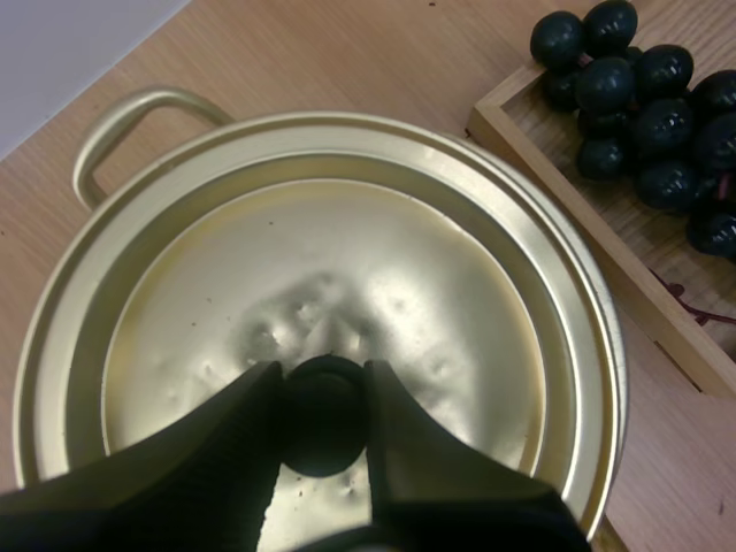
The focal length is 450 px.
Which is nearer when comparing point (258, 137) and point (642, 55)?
point (258, 137)

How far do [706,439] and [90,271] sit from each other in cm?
25.4

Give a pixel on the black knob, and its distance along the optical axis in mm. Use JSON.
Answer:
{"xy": [322, 431], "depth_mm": 114}

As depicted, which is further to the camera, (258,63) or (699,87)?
(258,63)

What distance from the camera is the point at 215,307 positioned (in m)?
0.147

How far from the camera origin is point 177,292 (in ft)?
0.483

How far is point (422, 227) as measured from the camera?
14.4 centimetres

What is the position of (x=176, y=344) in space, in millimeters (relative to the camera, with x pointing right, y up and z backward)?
(-66, -23, -147)

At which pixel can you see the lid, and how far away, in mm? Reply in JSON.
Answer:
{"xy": [345, 252], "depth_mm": 145}

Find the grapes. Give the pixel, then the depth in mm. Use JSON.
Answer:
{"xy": [644, 104], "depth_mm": 169}

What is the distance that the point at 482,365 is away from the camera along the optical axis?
0.140 metres

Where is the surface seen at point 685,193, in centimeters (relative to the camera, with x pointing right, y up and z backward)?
(11.4, 3.0, -16.3)

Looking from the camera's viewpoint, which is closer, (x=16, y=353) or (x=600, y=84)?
(x=600, y=84)

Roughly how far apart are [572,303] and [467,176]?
50 mm

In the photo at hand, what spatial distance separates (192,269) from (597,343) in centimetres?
12.9

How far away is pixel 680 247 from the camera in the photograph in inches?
7.67

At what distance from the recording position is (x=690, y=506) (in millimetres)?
193

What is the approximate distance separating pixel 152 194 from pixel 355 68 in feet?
0.422

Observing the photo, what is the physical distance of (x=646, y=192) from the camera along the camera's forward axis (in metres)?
0.168

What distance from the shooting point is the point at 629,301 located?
19.4 cm
